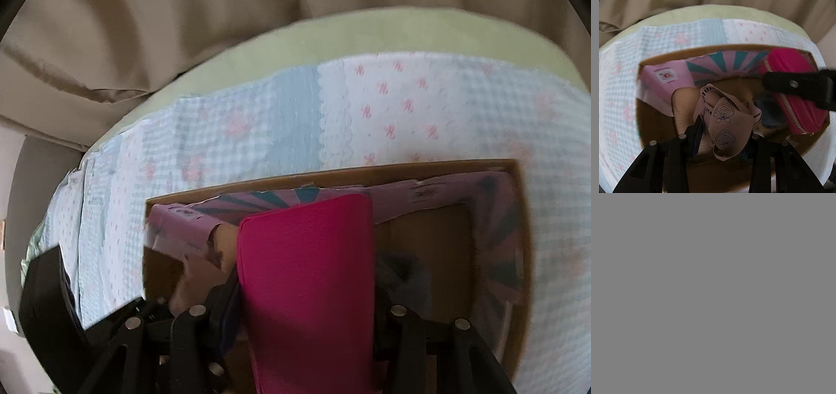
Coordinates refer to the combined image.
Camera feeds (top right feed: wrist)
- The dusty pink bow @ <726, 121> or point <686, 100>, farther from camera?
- Point <686, 100>.
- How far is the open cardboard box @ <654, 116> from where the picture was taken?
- 0.112 metres.
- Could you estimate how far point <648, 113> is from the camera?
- 0.101 metres.
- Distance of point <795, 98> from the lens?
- 0.061 metres.
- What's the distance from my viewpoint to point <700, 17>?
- 0.233 metres.
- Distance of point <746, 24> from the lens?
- 0.238 metres.
